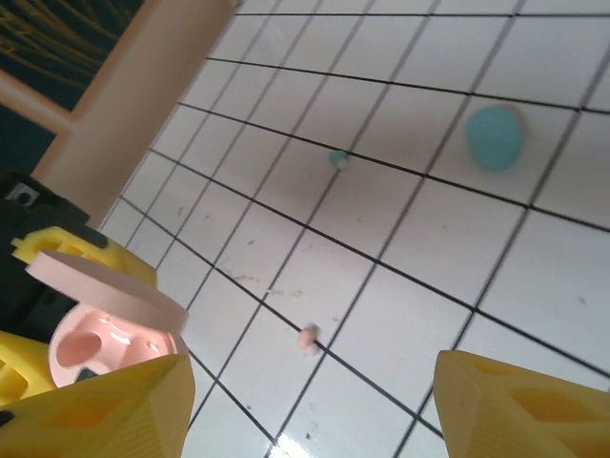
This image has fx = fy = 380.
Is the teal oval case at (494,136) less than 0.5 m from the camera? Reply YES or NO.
YES.
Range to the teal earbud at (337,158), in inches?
About 17.1 in.
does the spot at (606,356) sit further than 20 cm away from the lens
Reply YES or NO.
YES.
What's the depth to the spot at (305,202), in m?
Estimated at 0.449 m.
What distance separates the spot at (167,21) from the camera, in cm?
Somewhere near 70.4 cm.
